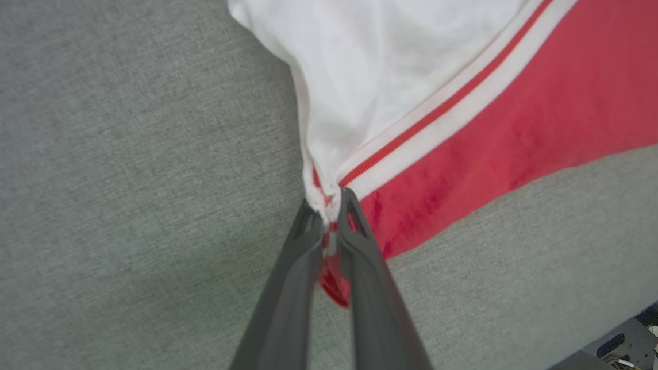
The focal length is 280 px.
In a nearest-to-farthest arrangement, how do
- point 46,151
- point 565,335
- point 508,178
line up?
1. point 46,151
2. point 508,178
3. point 565,335

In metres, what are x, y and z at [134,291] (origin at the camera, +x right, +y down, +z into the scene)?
(-0.079, 0.043, 0.110)

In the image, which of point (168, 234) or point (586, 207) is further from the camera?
point (586, 207)

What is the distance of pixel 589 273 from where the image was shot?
150mm

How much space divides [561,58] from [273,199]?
0.143 meters

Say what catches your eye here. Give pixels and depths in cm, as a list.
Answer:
- garment (497, 112): 12.2 cm

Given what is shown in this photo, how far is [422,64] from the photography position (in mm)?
113

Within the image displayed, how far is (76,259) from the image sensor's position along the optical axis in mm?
105

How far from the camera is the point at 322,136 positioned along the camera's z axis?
0.108 metres

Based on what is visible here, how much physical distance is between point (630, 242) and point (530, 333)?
7.4cm

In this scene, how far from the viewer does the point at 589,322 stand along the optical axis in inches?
6.36

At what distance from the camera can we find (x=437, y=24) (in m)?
0.108

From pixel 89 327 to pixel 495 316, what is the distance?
18.6cm

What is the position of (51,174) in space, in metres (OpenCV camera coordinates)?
(-0.104, -0.004, 0.099)

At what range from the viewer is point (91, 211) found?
103 millimetres

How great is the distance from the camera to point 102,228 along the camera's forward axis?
0.342 ft

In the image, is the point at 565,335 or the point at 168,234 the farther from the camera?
the point at 565,335
